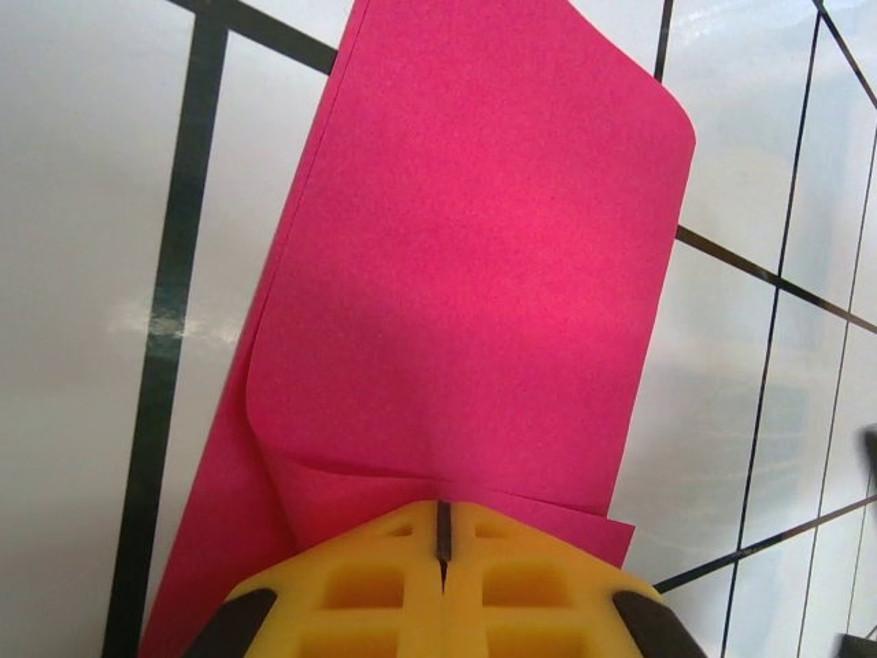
[INFO] remaining fingertip advance to the paper at (480, 276) (cm): 2
[INFO] pre-approach TCP alignment for the paper at (480, 276) (cm; use signs: + is right and down): (1, -4)
